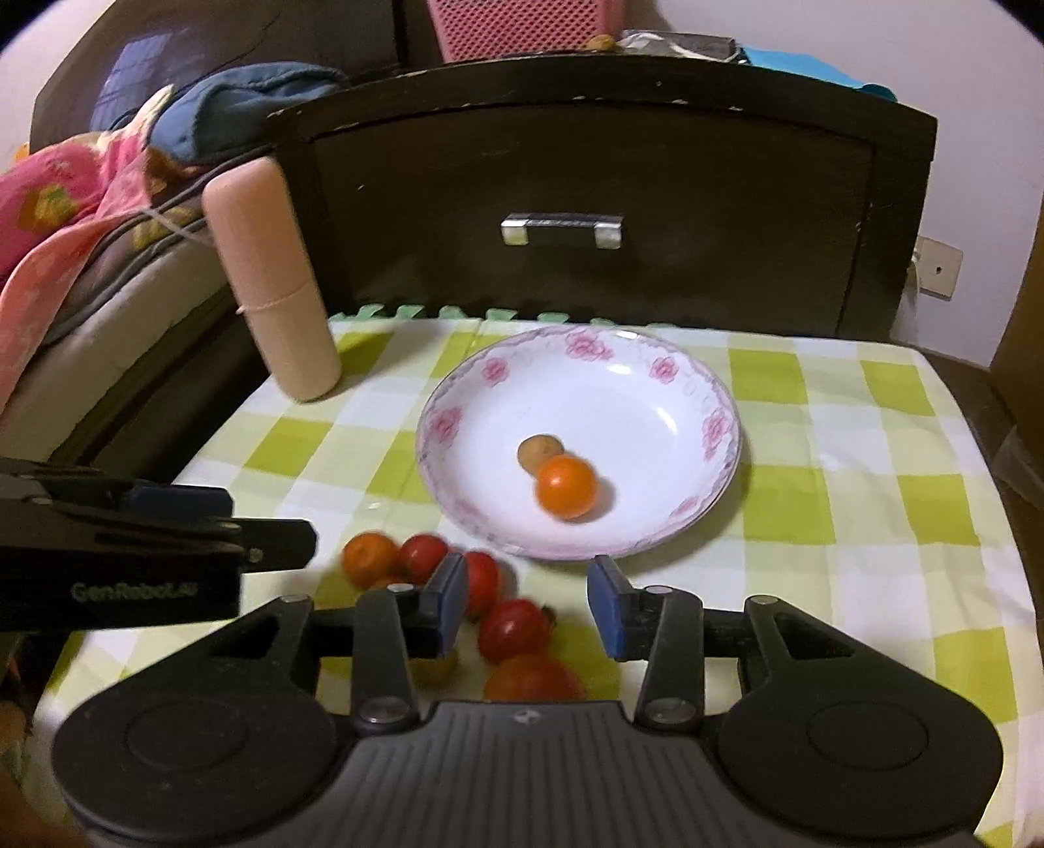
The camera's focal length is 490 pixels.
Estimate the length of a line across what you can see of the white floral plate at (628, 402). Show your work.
Real size ≈ 17.6 cm
Edge pixels: (416, 442), (739, 442)
Apparent size = 739 - 416 = 323 px
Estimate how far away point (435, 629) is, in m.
0.10
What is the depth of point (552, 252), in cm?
36.2
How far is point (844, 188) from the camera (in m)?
0.24
